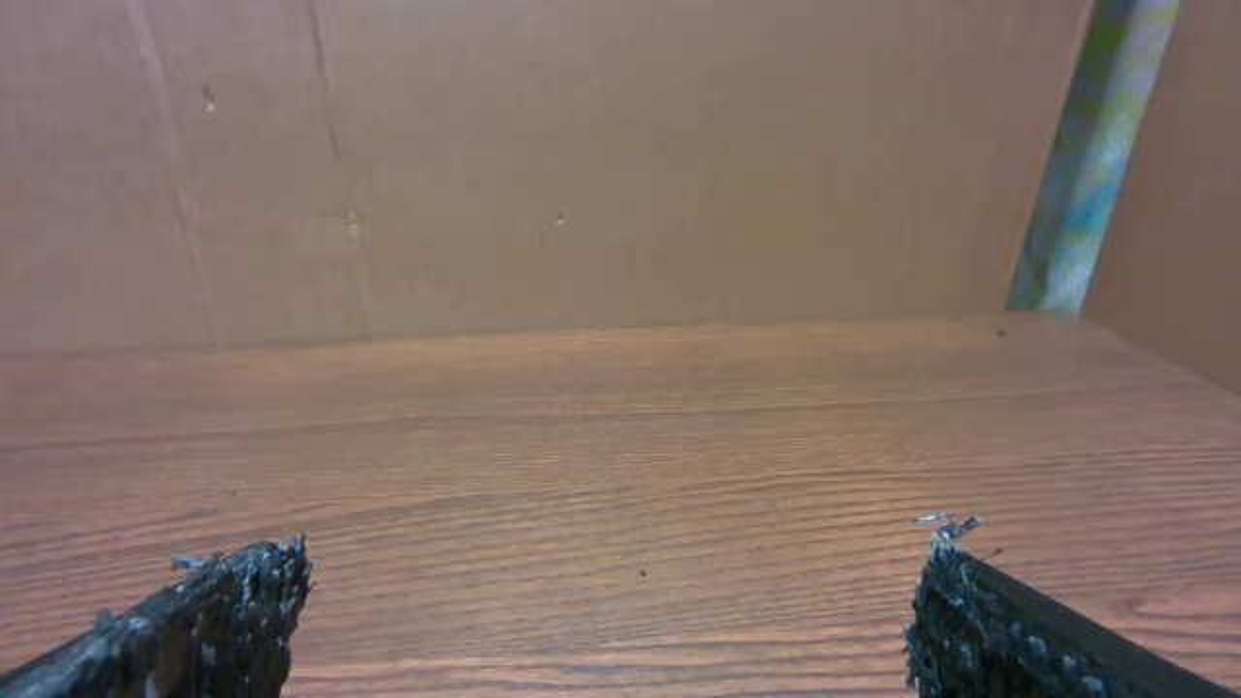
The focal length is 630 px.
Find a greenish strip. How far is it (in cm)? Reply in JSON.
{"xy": [1092, 134], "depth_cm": 60.5}
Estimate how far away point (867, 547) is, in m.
0.352
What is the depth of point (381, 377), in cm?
55.0
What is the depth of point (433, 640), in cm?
30.1
